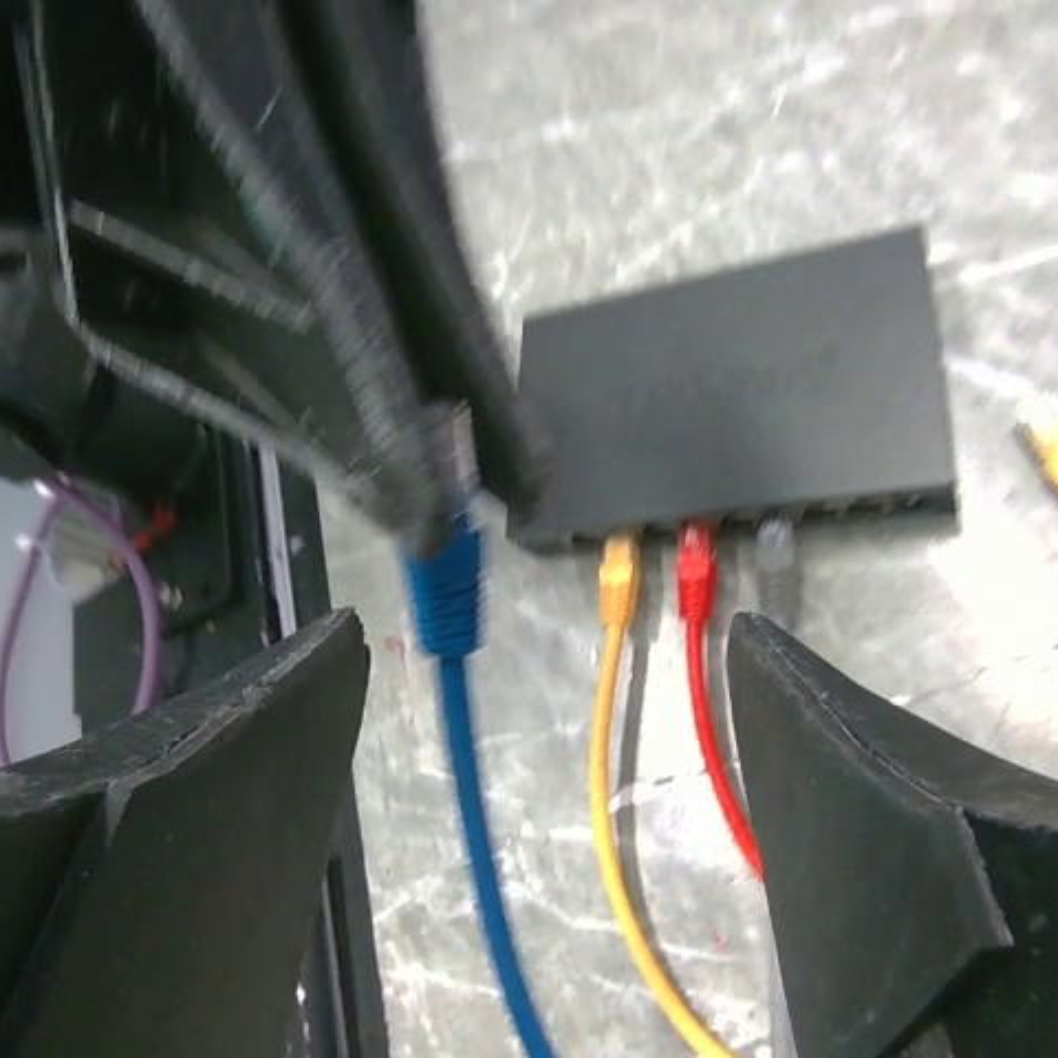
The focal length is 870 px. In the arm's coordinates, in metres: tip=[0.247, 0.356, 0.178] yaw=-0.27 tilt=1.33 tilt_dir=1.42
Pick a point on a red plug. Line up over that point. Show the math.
Red plug: at (697, 567)
Where the gripper would land: (777, 767)
Offset right in the picture ≈ -0.017 m
Offset up in the picture ≈ 0.066 m
Picture right, in the arm's axes = (cos(yaw), sin(yaw)) = (cos(-0.27), sin(-0.27)) = (0.964, -0.267)
Picture up, in the arm's axes = (-sin(yaw), cos(yaw)) = (0.267, 0.964)
Move = offset right × picture right + offset up × picture up = -0.017 × (0.964, -0.267) + 0.066 × (0.267, 0.964) = (0.001, 0.068) m
Goal = tip + move = (0.247, 0.356) + (0.001, 0.068) = (0.248, 0.424) m
Length of the move = √(0.001² + 0.068²) = 0.068 m
Lined up before the move (within 0.02 m)? 0.068 ≥ 0.02, so no
